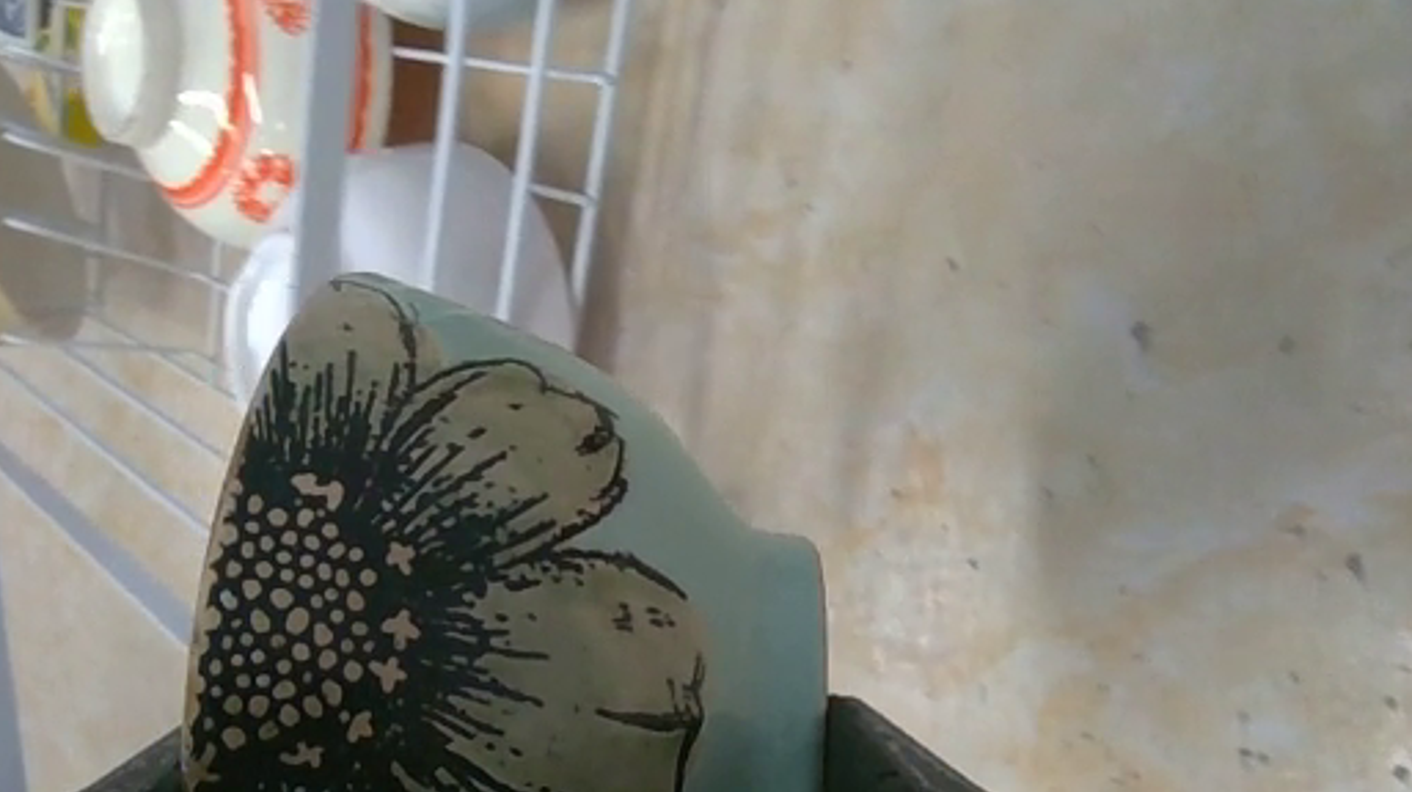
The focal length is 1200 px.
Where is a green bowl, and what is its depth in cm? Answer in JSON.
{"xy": [455, 713], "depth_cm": 11.1}
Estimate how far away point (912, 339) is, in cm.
26.7
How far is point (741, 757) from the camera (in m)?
0.124
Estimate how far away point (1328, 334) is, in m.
0.206
